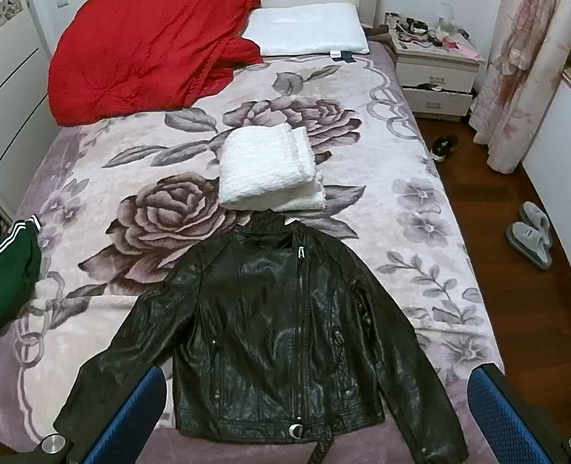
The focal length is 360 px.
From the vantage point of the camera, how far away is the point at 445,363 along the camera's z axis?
72.3 cm

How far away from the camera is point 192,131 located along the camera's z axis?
1177 mm

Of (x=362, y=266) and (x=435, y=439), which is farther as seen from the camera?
(x=362, y=266)

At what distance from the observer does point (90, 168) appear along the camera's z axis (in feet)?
3.63

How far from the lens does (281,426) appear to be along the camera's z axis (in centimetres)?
65.9

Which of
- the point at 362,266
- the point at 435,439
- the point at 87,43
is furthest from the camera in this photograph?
the point at 87,43

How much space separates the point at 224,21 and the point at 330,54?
0.51m

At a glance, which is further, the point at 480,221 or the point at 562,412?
the point at 480,221

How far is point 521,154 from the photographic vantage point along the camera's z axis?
1.65 meters

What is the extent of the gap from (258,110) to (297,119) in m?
0.15

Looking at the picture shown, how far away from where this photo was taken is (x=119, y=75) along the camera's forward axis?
4.317 ft

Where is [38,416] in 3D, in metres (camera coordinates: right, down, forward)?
(-0.595, 0.411, 0.622)

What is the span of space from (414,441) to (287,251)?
0.51m

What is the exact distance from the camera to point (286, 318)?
777 millimetres

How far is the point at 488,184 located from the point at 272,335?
1592 mm

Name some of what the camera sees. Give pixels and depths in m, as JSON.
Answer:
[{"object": "bed", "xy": [97, 170], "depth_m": 1.093}]

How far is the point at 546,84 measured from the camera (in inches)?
50.75

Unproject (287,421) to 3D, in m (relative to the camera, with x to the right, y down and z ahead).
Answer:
(-0.002, 0.382, 0.663)
